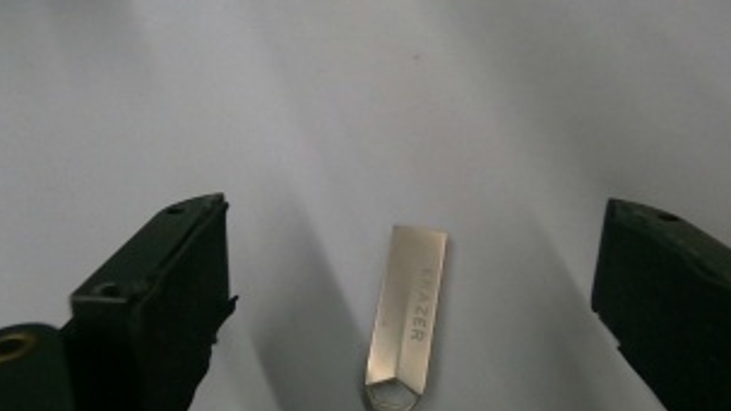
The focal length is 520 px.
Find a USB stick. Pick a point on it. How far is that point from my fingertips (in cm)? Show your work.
Where the fingertips would meet: pixel (401, 217), depth ≈ 11.2 cm
USB stick: pixel (407, 318), depth ≈ 10.9 cm
Forward = object depth - fingertip depth = 10.9 - 11.2 = -0.3 cm
Right of the fingertips ≈ 0.1 cm
Down from the fingertips ≈ 2.1 cm
Total distance = sqrt(forward^2 + right^2 + down^2) = sqrt((-0.3)^2 + 0.1^2 + 2.1^2) = 2.1 cm
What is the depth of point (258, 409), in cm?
10.6
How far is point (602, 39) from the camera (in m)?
0.136
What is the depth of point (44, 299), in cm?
12.0
